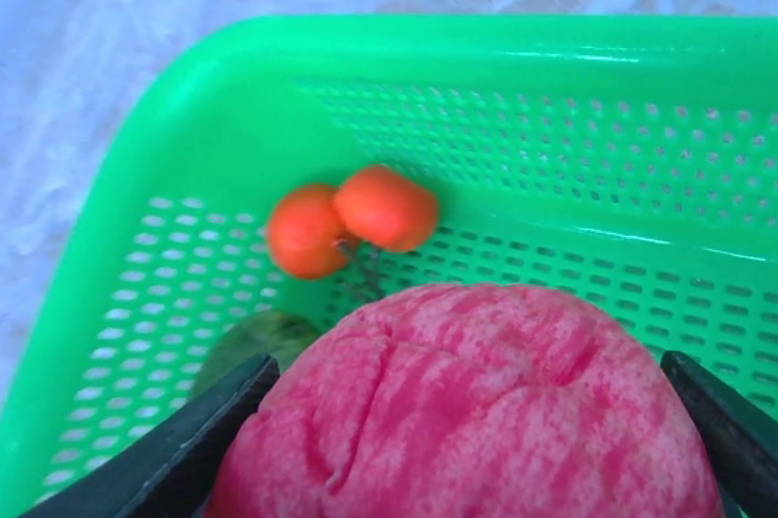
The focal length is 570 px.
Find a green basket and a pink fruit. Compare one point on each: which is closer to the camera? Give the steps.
Green basket: at (698, 175), depth ≈ 16.7 cm
Pink fruit: at (455, 402), depth ≈ 6.7 cm
Compare the depths: 6.7 < 16.7
Closer to the camera: pink fruit
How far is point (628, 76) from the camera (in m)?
0.137
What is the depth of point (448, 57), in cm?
15.7
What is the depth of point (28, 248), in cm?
38.9
